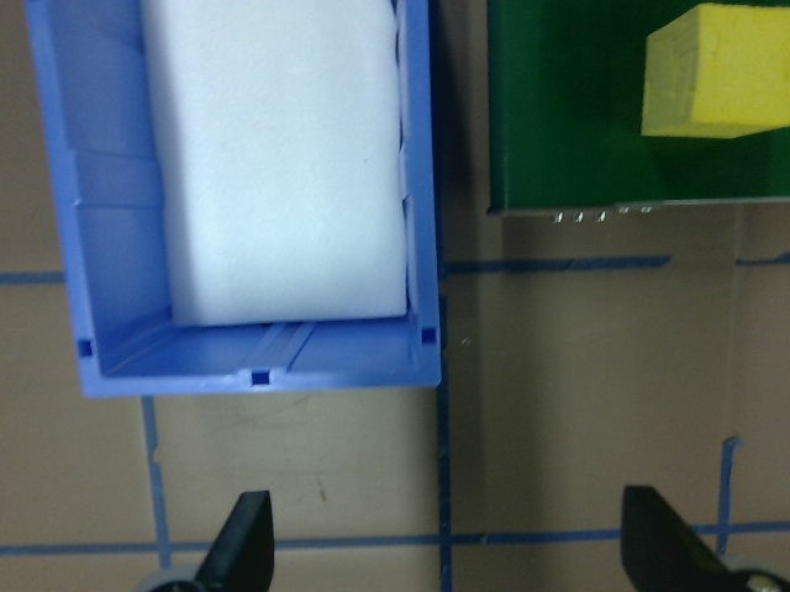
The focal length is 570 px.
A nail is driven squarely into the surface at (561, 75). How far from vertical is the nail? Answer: around 1°
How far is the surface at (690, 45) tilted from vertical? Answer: around 2°
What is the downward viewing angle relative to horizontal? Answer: around 80°
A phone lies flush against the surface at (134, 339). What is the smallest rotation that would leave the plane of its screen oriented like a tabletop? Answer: around 90°
